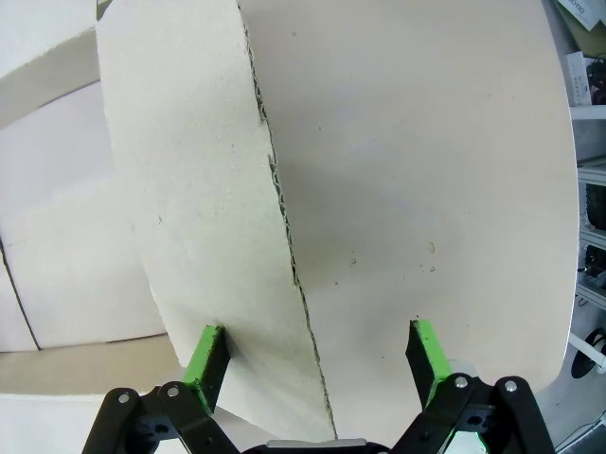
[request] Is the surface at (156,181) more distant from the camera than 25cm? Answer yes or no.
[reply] no
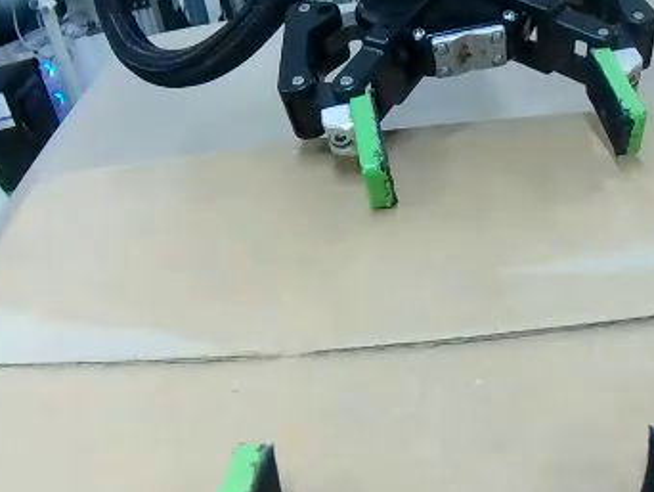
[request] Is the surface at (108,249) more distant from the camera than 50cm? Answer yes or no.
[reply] no
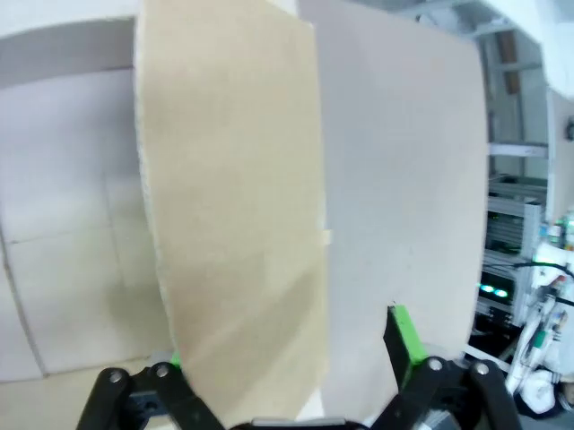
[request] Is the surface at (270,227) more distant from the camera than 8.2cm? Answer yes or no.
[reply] yes
